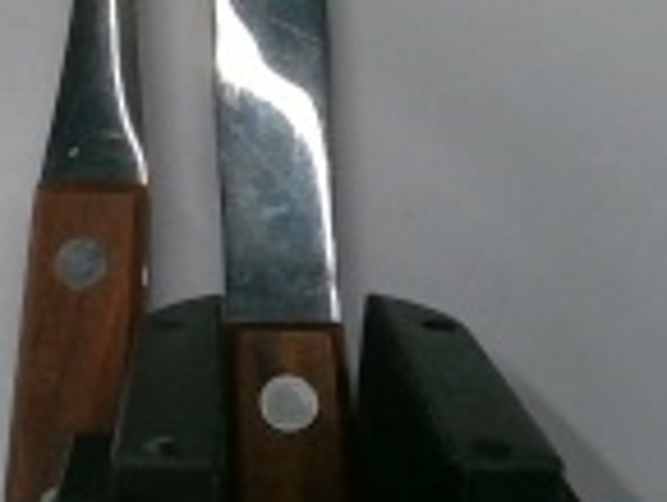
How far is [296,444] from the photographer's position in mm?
87

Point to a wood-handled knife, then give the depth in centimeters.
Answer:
(287, 421), 8.7 centimeters

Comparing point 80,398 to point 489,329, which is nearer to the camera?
point 80,398

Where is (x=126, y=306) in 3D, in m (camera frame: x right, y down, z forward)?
(-0.019, 0.005, 0.089)

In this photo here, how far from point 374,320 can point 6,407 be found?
43 millimetres

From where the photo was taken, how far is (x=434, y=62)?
4.98 inches

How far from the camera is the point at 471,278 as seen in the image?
4.63 inches

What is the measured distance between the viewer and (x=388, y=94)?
4.90 inches

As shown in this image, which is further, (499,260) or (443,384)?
(499,260)

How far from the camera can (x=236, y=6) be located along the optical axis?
0.106 m

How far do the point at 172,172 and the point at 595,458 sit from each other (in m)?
0.055

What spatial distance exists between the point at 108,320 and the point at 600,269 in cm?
5.9

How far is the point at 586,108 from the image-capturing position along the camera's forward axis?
0.413 ft

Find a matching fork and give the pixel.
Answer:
[80, 186]

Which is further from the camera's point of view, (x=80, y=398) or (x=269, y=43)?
(x=269, y=43)

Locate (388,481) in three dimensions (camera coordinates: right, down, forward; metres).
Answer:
(0.004, 0.019, 0.083)

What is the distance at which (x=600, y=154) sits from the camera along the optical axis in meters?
0.124

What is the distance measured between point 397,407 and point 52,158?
0.185 ft

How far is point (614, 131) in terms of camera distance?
0.125m
